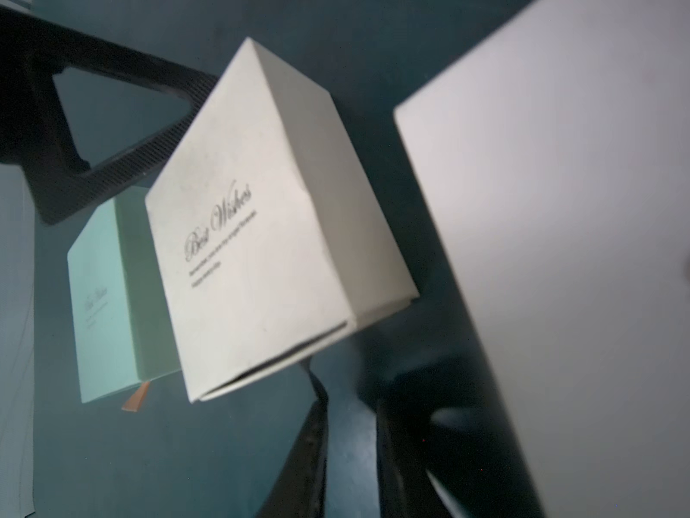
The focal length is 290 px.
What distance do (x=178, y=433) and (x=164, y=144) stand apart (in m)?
0.166

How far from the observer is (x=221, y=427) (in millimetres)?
158

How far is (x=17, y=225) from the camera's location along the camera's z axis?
0.421m

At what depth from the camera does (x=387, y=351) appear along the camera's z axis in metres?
0.102

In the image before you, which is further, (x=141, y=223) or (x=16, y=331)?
(x=16, y=331)

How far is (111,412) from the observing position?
250 mm

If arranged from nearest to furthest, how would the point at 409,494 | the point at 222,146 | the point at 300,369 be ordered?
the point at 409,494
the point at 222,146
the point at 300,369

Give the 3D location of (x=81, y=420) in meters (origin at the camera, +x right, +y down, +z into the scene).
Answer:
(-0.276, 0.157, 0.297)

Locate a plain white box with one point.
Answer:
[574, 224]

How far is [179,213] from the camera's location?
10.7 cm

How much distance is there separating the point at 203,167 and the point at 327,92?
52mm

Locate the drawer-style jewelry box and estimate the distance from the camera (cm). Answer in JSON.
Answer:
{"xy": [265, 251], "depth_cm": 8.1}

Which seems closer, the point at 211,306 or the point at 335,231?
the point at 335,231

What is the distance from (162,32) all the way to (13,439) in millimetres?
604

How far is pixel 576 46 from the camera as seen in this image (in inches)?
2.04

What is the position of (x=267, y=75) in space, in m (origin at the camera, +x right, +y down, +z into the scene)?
(-0.023, -0.050, 0.084)

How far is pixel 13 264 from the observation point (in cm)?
42.0

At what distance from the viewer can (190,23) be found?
17.5 centimetres
